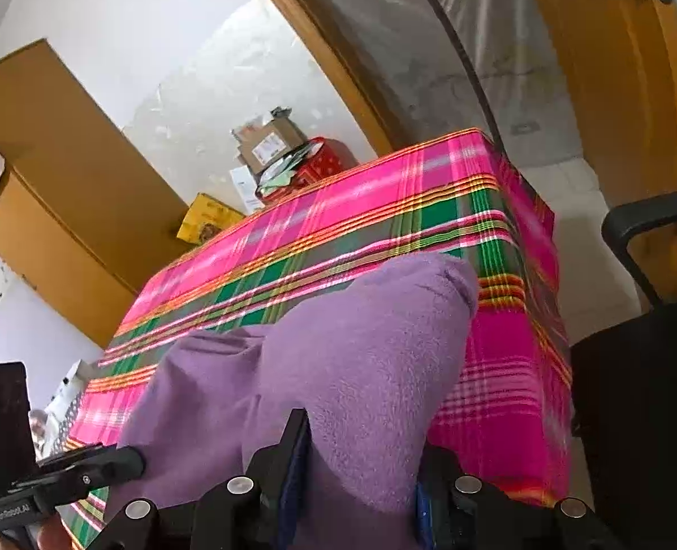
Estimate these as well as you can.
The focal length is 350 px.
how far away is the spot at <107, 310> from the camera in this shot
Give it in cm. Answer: It's 131.8 centimeters away.
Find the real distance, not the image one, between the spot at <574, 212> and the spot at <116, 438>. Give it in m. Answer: Straight line: 1.514 meters.
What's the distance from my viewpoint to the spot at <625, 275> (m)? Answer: About 0.840 meters from the camera.
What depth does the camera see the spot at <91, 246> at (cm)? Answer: 114.4 centimeters from the camera.
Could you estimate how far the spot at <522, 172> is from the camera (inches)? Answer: Roughly 57.2 inches from the viewpoint.
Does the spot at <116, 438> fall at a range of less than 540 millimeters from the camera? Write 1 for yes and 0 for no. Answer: 1
